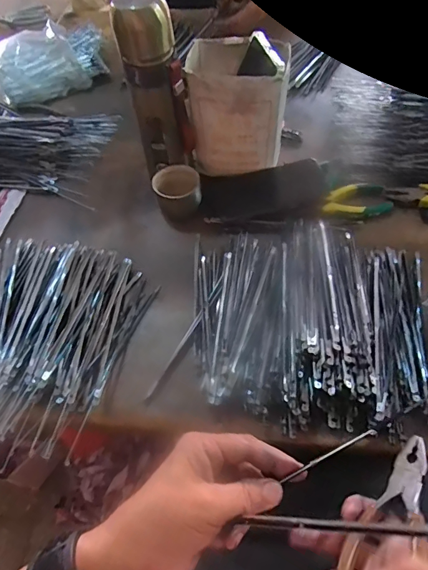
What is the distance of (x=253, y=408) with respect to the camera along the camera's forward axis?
40.7cm

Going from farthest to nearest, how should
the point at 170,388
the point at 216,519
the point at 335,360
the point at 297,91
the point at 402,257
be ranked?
the point at 297,91, the point at 402,257, the point at 170,388, the point at 335,360, the point at 216,519

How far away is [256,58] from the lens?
532mm

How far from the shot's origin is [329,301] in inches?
17.61

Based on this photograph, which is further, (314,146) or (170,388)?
(314,146)

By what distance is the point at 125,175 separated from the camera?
0.627 m

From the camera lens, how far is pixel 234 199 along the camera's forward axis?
0.657 metres

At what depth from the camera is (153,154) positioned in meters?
0.560

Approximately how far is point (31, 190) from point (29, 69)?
10.79 inches

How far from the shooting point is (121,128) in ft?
2.245

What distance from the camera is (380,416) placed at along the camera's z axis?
15.36 inches

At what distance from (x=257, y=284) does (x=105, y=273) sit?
193 mm

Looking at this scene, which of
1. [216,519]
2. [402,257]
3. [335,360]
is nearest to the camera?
[216,519]

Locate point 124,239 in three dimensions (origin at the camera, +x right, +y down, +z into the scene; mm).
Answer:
(-124, -63, 573)

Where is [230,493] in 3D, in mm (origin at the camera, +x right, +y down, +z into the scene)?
(11, 136, 270)

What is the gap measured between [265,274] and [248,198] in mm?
206

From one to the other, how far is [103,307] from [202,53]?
354mm

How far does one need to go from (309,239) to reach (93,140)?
15.25 inches

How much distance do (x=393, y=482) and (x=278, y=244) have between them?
11.38 inches

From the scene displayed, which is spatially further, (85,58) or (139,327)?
(85,58)

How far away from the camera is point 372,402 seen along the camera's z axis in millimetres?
399

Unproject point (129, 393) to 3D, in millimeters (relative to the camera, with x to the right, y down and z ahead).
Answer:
(-93, 118, 453)
